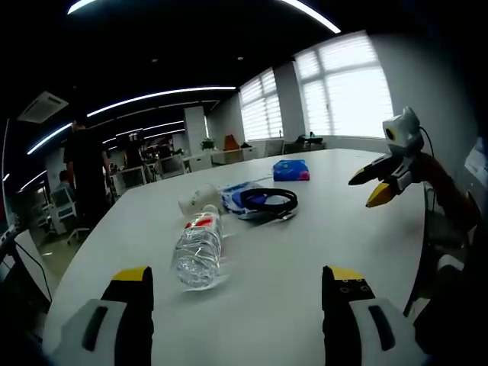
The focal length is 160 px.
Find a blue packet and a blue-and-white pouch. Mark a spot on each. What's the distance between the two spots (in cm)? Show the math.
Blue packet: at (291, 169), depth ≈ 57.7 cm
Blue-and-white pouch: at (232, 194), depth ≈ 45.0 cm
Offset across the image ≈ 23.0 cm
Depth offset = 57.7 − 45.0 = 12.7 cm
Straight-line distance = √(offset across the image² + depth offset²) = √(23.0² + 12.7²) = 26.3 cm
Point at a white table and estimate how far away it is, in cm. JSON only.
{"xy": [305, 245], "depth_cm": 22.7}
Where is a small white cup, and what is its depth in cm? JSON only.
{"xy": [194, 200], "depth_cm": 34.2}
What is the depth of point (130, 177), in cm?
215.3
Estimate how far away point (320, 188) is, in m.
0.457
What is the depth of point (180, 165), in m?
2.988
